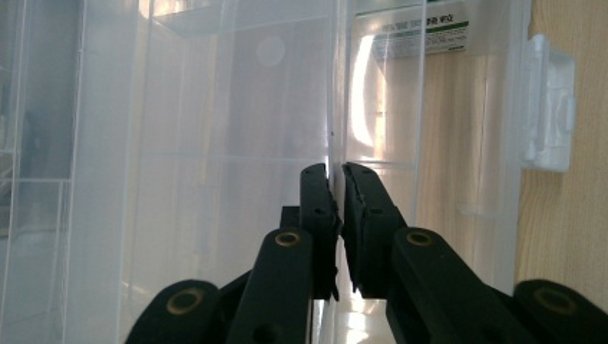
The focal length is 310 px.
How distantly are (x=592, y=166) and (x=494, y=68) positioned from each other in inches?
3.86

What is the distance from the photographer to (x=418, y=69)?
268 millimetres

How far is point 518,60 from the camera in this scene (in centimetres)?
15.5

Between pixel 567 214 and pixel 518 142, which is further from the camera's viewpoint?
pixel 567 214

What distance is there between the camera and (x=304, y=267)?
0.064 m

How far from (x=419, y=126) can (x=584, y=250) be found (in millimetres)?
143

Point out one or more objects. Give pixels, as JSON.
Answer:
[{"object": "thin clear wall", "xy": [331, 86]}]

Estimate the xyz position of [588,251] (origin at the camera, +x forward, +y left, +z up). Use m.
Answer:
(0.216, -0.199, -0.056)

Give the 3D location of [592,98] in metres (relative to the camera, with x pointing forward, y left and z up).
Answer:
(0.217, -0.203, 0.052)

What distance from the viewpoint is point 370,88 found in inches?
11.12

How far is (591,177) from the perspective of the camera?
21.7 cm

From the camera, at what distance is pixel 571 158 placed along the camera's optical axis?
222 millimetres

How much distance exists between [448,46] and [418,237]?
222 millimetres

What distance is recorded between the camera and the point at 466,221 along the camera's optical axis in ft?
0.811

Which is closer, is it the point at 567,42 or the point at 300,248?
the point at 300,248

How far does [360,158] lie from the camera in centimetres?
28.4

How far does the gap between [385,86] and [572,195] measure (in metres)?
0.162

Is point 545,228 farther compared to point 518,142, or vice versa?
point 545,228
